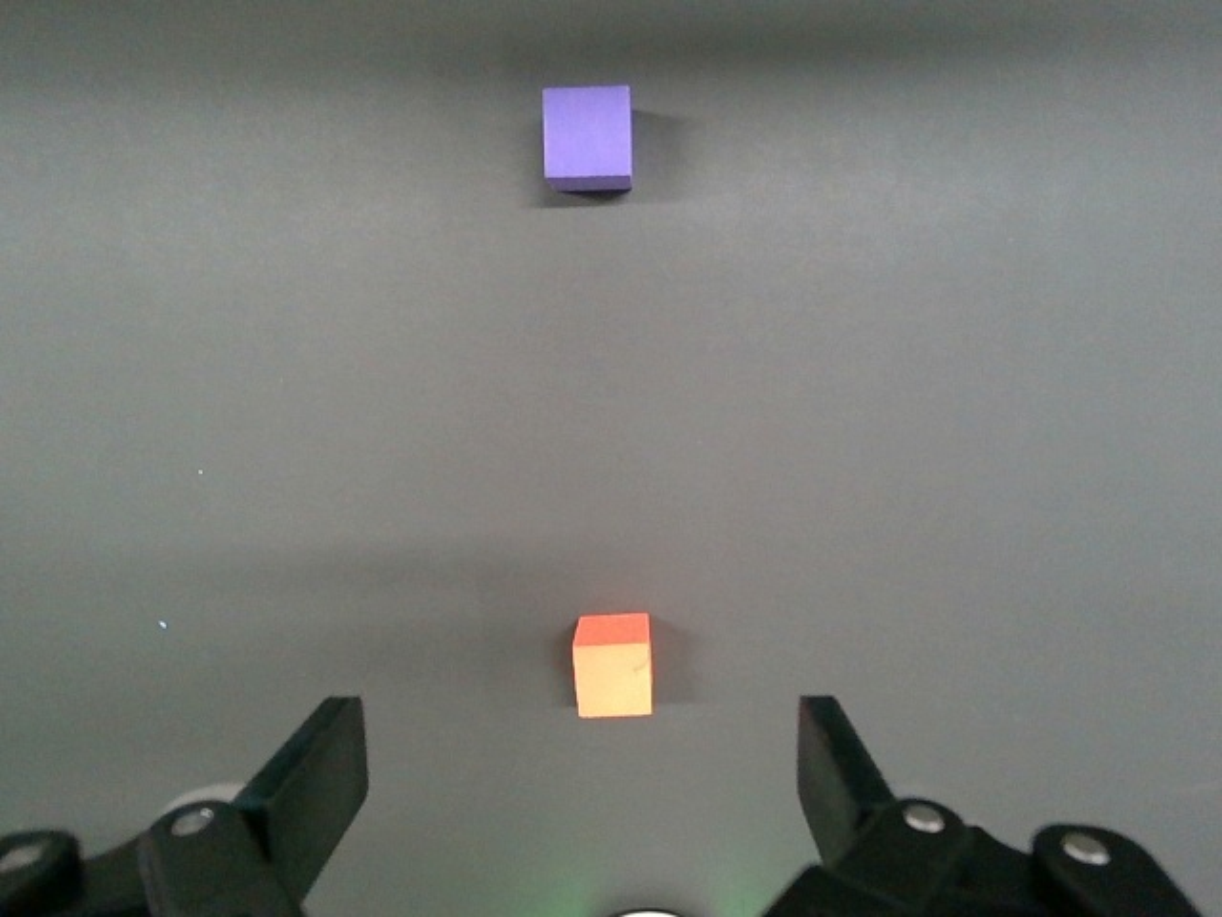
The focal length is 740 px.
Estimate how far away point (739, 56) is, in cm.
55.2
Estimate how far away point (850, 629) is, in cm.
63.4
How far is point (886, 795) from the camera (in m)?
0.11
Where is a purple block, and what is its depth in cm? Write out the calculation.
Location: (587, 119)
Opposite edges: (545, 138), (631, 138)
Span in pixels = 631 - 545 = 86 px
True span: about 6.0 cm
Depth = focal length * true span / span in pixels = 740 * 6.0 / 86 = 51.6 cm
